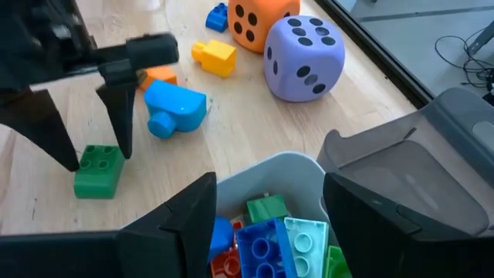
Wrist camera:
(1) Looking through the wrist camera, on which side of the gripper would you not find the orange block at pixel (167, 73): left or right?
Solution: right
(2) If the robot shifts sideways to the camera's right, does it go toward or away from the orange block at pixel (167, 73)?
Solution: away from
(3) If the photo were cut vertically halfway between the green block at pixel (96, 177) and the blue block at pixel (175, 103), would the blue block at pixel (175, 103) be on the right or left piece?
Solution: right
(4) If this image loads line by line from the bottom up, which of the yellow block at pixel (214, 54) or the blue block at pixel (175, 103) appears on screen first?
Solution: the blue block
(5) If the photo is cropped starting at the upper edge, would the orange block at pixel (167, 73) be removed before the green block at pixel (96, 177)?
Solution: yes
